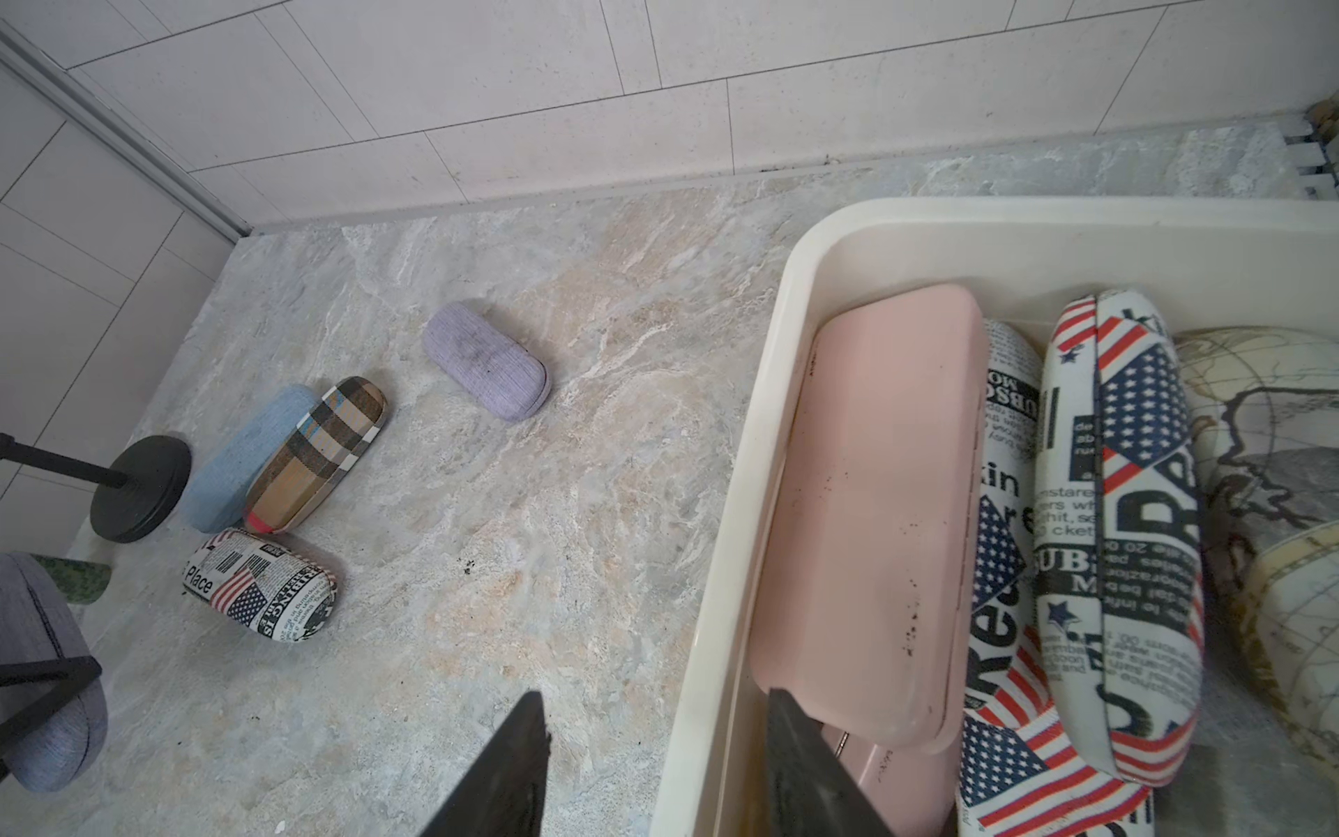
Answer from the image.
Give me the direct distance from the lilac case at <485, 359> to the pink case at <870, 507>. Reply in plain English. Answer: My estimate is 35.7 centimeters.
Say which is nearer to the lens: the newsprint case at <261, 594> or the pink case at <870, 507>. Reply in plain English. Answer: The pink case is closer to the camera.
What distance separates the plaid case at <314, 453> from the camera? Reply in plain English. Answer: Maybe 45.0 centimeters.
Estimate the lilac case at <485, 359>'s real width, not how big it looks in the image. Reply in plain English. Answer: I'd put it at 6.1 centimeters.
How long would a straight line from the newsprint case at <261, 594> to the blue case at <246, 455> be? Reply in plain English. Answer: Estimated: 14.9 centimeters.
